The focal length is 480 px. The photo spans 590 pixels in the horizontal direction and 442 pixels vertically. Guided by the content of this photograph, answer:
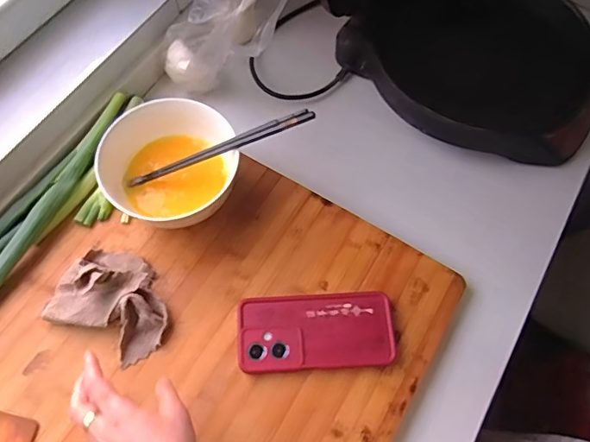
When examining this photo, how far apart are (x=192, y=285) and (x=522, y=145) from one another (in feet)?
1.46

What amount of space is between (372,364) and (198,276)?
0.697 feet

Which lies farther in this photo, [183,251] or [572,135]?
[572,135]

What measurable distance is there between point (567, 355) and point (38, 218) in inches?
41.53

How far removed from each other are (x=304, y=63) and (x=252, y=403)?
0.47 meters

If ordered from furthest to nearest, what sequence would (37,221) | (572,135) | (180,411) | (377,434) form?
(572,135) > (37,221) > (377,434) > (180,411)

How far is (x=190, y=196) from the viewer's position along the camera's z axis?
1.826ft

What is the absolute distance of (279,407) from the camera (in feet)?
1.61

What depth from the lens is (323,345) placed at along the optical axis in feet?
1.67

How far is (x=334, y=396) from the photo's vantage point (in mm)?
497

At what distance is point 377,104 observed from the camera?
701 mm

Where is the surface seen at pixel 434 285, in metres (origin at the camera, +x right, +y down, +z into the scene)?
(0.160, 0.074, 0.552)

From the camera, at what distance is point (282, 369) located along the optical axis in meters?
0.49

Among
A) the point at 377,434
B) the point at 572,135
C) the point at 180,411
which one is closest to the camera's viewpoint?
the point at 180,411

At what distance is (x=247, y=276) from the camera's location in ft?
1.79

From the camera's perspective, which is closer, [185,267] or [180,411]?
[180,411]

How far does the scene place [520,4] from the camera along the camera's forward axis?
2.225ft

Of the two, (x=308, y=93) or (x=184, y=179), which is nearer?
(x=184, y=179)

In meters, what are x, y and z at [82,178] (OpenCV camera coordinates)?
(-0.256, -0.051, 0.579)

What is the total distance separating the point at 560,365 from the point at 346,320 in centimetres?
76.9

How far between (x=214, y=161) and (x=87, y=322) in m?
0.22

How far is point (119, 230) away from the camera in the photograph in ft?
1.86

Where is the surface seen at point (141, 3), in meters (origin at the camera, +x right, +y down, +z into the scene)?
(-0.211, -0.298, 0.661)
